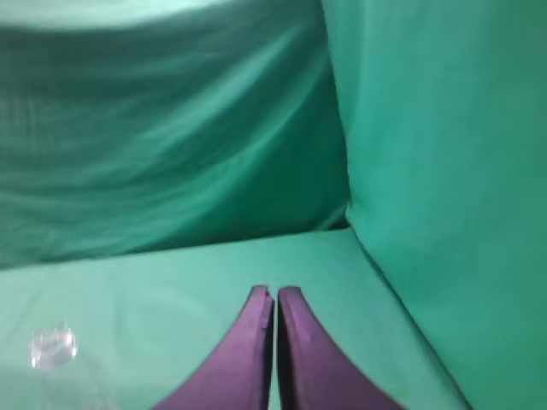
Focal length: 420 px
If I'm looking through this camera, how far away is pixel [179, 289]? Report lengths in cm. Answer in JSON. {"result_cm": 63}
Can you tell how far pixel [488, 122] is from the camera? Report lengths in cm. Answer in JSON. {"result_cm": 32}
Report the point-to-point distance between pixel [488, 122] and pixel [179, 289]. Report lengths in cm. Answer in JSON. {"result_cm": 48}
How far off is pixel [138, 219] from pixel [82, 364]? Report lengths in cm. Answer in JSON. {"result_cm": 27}
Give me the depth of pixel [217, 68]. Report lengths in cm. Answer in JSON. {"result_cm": 63}
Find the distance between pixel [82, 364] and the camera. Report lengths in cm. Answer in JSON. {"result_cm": 52}
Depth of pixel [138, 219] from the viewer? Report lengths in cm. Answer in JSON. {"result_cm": 73}
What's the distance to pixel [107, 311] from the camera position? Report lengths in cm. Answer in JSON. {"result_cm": 61}
